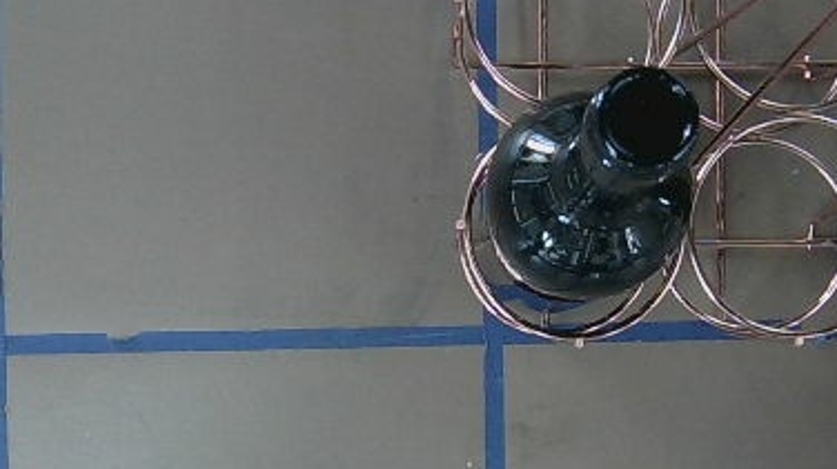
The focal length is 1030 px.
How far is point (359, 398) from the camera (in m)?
0.509
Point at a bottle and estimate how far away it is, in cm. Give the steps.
Position in the image: (613, 241)
Edge pixels: (565, 96), (638, 283)
Size in the image = √((638 − 565)² + (283 − 96)²) = 201 px
Actual size ≈ 6.7 cm
Distance = focal length × actual size / size in the image = 1030 × 6.7 / 201 = 34.3 cm
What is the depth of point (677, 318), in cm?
51.1
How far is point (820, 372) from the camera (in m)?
0.514
